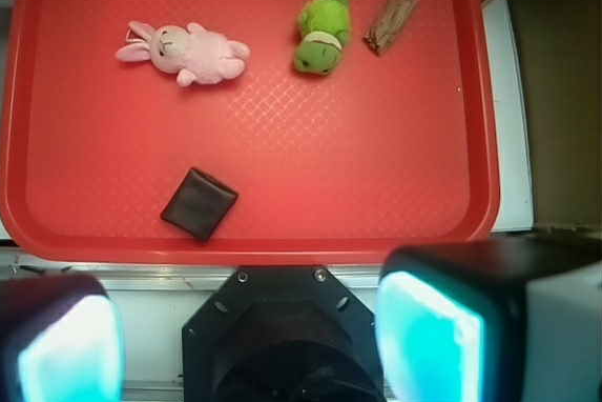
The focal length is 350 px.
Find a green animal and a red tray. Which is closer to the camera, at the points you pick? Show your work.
Green animal: pixel (323, 40), depth ≈ 26.1 cm
Red tray: pixel (374, 174), depth ≈ 28.8 cm
Compare the depths: 26.1 < 28.8
Closer: green animal
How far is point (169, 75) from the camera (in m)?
0.293
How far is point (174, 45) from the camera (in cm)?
26.2
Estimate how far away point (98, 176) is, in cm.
28.4
